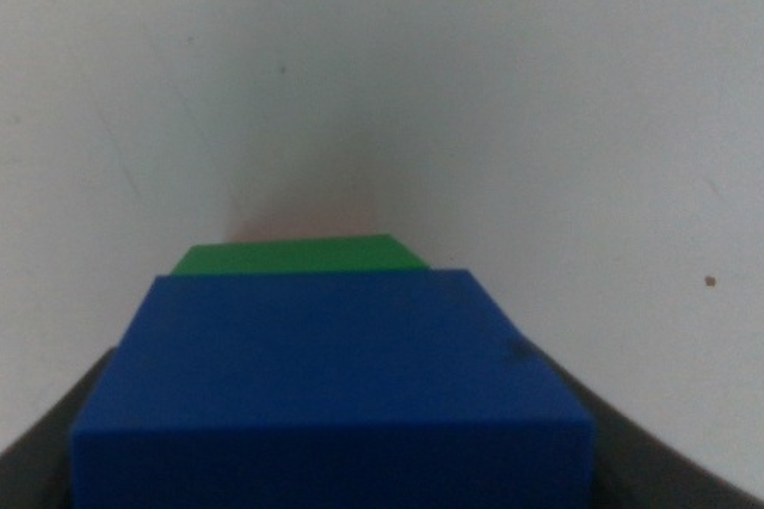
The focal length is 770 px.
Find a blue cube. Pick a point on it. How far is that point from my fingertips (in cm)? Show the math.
Where the fingertips would meet: at (319, 403), depth: about 11.9 cm
Blue cube: at (330, 388), depth: about 10.5 cm
Forward = object depth - fingertip depth = 10.5 - 11.9 = -1.4 cm
Right of the fingertips: about 0.1 cm
Down from the fingertips: about -0.6 cm
Straight-line distance = sqrt(forward^2 + right^2 + down^2) = sqrt((-1.4)^2 + 0.1^2 + (-0.6)^2) = 1.5 cm
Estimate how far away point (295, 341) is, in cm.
12.2
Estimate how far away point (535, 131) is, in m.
0.238
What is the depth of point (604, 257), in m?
0.242
